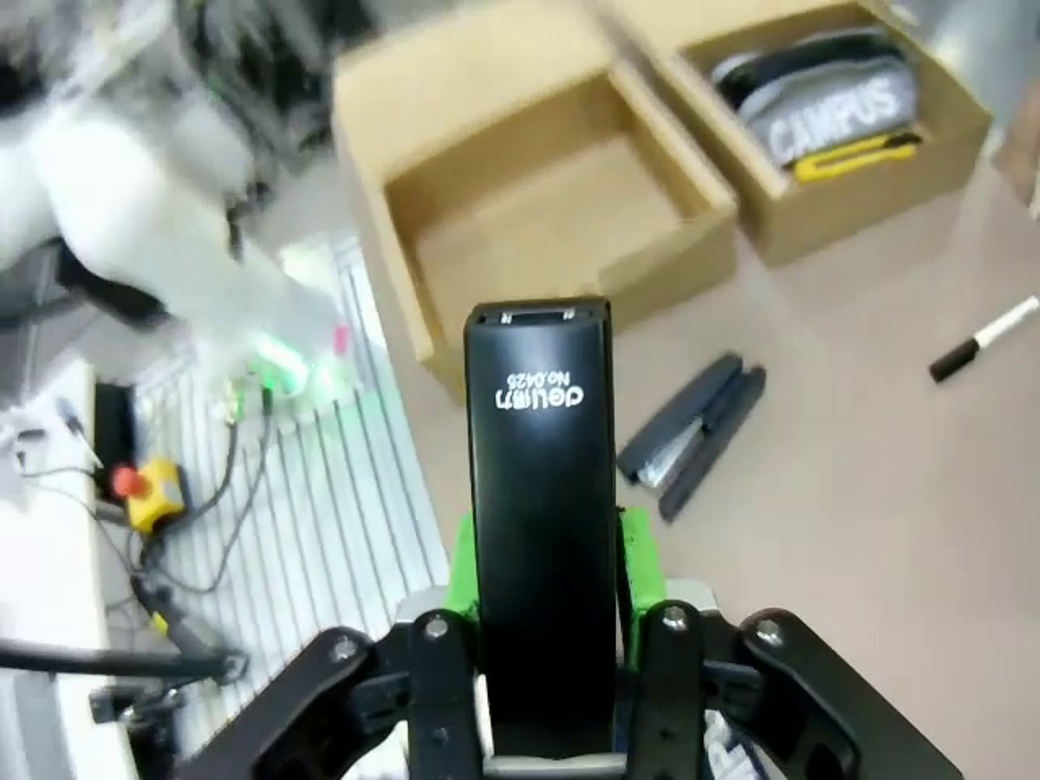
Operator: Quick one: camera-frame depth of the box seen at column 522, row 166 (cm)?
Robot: 50.8cm
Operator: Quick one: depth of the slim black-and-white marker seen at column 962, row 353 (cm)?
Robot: 35.1cm
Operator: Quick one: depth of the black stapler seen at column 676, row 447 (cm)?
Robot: 38.7cm
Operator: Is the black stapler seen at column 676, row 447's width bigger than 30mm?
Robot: yes
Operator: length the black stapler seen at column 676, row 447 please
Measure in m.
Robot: 0.107m
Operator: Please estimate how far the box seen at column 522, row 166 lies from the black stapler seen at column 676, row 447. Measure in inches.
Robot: 11.4in
